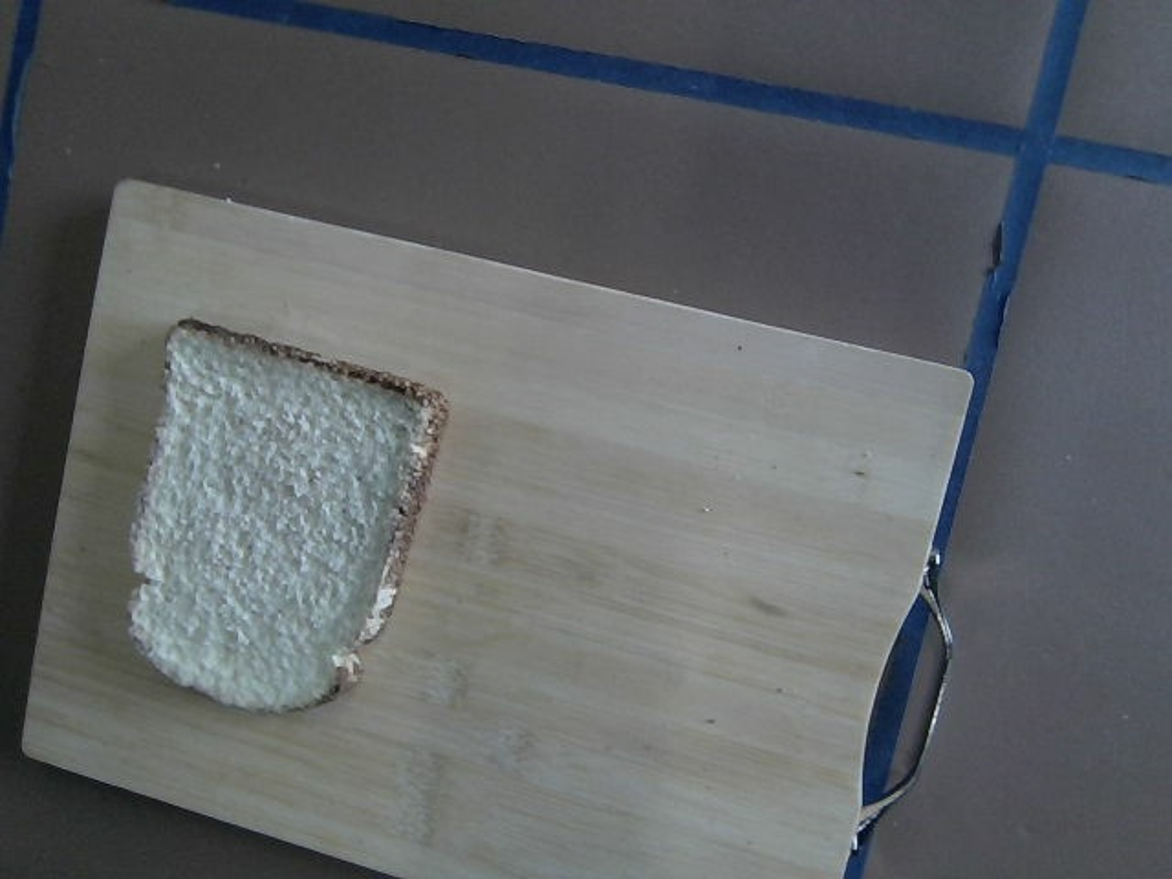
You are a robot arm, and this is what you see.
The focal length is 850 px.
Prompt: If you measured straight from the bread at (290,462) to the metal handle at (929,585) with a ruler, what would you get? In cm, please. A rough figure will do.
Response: 25 cm

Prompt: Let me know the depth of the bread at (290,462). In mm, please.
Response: 330 mm

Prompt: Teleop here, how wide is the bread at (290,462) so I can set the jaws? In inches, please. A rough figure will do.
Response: 4 in

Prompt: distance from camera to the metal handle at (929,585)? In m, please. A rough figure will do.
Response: 0.32 m

